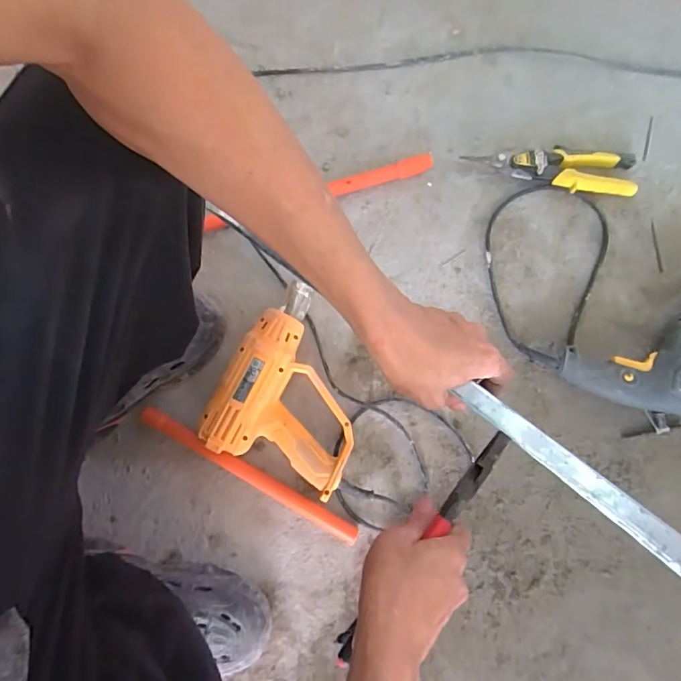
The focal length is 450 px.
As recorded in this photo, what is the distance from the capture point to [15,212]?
0.849 ft

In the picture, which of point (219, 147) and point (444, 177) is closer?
point (219, 147)

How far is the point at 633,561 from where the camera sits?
22.62 inches

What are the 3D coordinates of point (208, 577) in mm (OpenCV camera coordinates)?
(-162, 292, 550)

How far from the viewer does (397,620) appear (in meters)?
0.275

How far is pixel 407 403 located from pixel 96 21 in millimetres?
512

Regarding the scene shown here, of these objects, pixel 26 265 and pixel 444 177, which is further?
pixel 444 177

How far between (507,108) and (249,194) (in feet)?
1.998

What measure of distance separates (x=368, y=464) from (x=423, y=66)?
2.055 feet

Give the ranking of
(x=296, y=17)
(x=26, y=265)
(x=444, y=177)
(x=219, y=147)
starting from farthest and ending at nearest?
(x=296, y=17) → (x=444, y=177) → (x=26, y=265) → (x=219, y=147)

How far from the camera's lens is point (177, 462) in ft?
1.966

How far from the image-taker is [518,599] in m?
0.565

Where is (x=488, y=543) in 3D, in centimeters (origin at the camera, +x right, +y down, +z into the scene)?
(19.1, 26.1, 57.5)

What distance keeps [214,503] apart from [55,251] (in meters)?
0.426

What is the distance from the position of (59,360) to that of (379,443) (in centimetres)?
41.9

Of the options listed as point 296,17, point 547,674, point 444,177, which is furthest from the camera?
point 296,17

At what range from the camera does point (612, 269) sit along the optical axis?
0.650 metres

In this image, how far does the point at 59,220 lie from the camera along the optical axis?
26.0cm

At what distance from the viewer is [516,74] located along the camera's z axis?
719 millimetres

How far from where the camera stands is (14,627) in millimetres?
233

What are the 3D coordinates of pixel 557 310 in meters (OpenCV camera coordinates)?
(0.307, -0.043, 0.632)

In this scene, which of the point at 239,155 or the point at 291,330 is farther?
the point at 291,330

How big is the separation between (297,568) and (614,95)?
85.8cm
